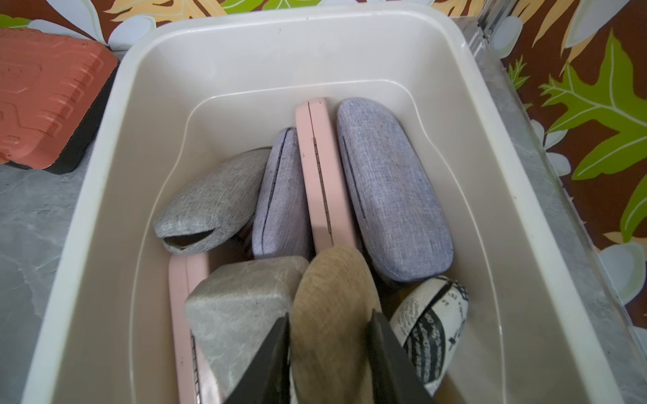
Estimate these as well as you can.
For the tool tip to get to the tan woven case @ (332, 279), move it 0.3 cm right, 2.4 cm up and 0.3 cm forward.
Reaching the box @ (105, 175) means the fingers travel 11.7 cm left, 4.5 cm up and 5.1 cm forward.
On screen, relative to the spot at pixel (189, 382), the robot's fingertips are higher.
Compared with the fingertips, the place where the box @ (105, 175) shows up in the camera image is higher.
